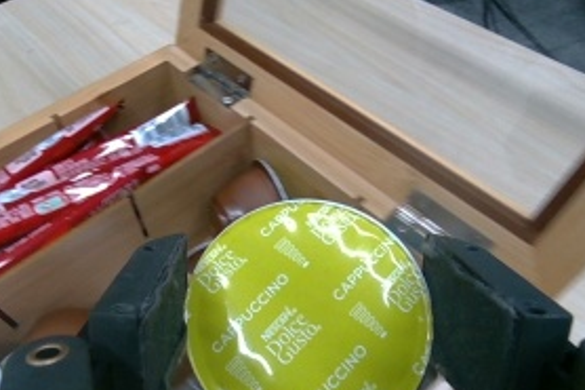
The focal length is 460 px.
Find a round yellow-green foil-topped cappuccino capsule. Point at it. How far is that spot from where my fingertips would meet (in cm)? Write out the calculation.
Where the fingertips would meet: at (300, 262), depth: about 11.2 cm
Round yellow-green foil-topped cappuccino capsule: at (310, 313), depth: about 8.2 cm
Ahead = object depth - fingertip depth = 8.2 - 11.2 = -3.0 cm
Right of the fingertips: about -0.1 cm
Down from the fingertips: about 0.7 cm
Straight-line distance = sqrt(ahead^2 + right^2 + down^2) = sqrt((-3.0)^2 + (-0.1)^2 + 0.7^2) = 3.1 cm
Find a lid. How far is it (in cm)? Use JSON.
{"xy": [514, 138], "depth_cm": 31.8}
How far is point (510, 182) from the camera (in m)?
0.295
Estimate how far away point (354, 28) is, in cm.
39.4
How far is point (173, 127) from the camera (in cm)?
24.1
